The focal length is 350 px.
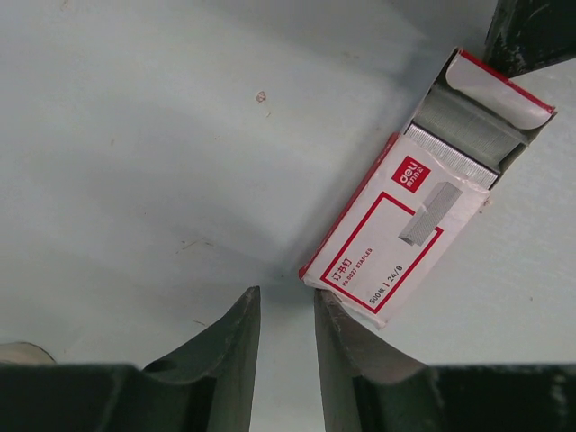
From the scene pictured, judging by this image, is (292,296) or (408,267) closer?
(408,267)

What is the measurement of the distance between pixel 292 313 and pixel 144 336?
0.07 m

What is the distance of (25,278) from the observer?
0.17m

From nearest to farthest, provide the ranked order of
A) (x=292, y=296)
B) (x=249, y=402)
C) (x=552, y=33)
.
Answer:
(x=552, y=33), (x=249, y=402), (x=292, y=296)

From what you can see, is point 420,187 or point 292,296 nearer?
point 420,187

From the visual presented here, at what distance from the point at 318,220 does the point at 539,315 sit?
0.314 ft

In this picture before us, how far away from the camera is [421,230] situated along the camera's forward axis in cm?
12.3

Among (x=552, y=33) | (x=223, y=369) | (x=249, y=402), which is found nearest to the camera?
(x=223, y=369)

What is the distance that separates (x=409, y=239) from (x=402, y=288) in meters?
0.02

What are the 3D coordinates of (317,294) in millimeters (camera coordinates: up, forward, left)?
(-30, 139, -10)

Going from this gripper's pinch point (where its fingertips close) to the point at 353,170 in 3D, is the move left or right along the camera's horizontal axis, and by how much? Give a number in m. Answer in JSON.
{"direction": "right", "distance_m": 0.025}

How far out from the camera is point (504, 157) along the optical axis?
115mm

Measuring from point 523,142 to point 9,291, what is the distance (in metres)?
0.23

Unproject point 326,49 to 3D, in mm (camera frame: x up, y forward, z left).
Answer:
(58, 121, -12)

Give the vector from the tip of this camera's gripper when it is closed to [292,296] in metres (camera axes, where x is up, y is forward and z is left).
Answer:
(-0.016, 0.002, -0.002)

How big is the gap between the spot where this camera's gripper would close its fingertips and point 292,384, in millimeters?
63

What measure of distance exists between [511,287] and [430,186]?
5.7 centimetres

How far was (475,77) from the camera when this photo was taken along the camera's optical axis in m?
0.11

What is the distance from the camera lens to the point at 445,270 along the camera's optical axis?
5.43 inches

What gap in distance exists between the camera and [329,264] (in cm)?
13.4

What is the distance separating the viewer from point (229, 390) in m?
0.07

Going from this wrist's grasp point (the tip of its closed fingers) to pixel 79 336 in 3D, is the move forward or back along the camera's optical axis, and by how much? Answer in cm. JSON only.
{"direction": "forward", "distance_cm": 2.6}

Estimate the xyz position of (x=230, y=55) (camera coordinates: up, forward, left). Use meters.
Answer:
(0.059, 0.126, 0.022)

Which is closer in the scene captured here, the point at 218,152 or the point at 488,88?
the point at 488,88

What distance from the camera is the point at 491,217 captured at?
0.13 m

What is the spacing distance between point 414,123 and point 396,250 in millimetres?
45

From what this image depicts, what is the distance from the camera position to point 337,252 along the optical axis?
132mm
